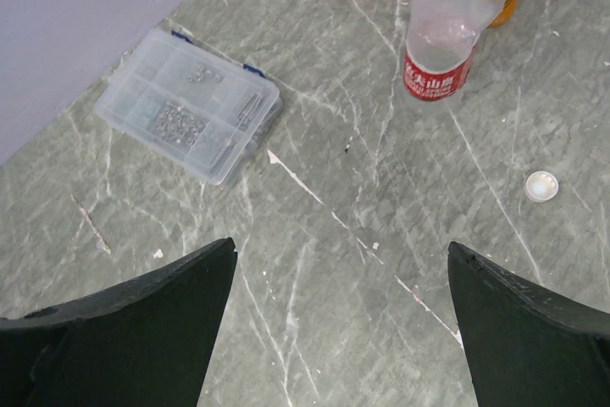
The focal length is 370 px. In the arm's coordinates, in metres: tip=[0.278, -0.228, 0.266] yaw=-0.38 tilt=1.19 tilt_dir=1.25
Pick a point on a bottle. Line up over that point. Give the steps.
Bottle: at (447, 21)
Going straight down, the gripper lands at: (382, 292)
Gap right in the image ≈ 0.063 m
Gap up in the image ≈ 0.195 m
Image right, in the arm's axes = (cos(yaw), sin(yaw)) = (cos(-0.38), sin(-0.38)) = (0.929, -0.371)
Image up, in the arm's axes = (-sin(yaw), cos(yaw)) = (0.371, 0.929)
Move = gap right * image right + gap up * image up = 0.063 * (0.929, -0.371) + 0.195 * (0.371, 0.929) = (0.131, 0.158) m
Goal = tip + move = (0.278, -0.228) + (0.131, 0.158) = (0.409, -0.070) m
Length of the move = sqrt(0.131^2 + 0.158^2) = 0.205 m
Lined up to begin with (within 0.02 m)? 0.205 >= 0.02, so no
